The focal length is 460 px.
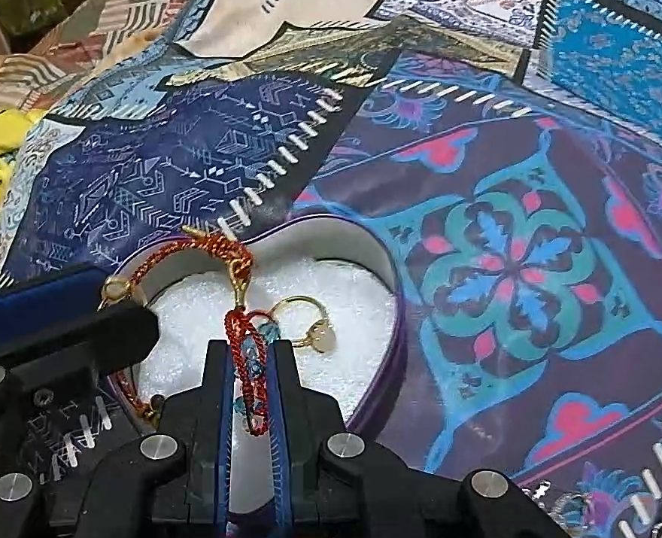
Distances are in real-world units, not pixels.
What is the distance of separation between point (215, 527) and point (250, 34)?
43.3cm

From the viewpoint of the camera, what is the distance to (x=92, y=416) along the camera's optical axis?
0.501 feet

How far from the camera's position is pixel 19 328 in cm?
10.7

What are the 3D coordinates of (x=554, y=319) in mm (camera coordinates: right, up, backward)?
(82, -19, -155)

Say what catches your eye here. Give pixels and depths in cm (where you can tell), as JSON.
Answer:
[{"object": "red braided cord bracelet", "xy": [236, 338]}, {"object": "gold ring", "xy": [311, 323]}, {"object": "heart-shaped purple box", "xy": [395, 338], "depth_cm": 13.1}, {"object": "patchwork blue cloth", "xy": [517, 83], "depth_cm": 24.3}]

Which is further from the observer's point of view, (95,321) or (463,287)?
(463,287)

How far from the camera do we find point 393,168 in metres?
0.196

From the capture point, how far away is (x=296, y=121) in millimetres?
227

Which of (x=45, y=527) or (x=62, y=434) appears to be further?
(x=62, y=434)

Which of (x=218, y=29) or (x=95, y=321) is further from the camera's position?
(x=218, y=29)

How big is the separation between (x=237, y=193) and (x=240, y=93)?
7.2cm

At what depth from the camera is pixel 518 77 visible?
0.832 feet

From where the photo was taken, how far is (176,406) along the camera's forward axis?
3.46 inches

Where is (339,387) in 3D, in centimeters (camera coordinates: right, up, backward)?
(0.3, -3.3, -12.9)

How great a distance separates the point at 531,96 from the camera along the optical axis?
0.749 feet

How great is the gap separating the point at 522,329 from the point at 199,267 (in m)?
0.117

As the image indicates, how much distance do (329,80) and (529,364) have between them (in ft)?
0.582

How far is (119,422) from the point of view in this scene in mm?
152
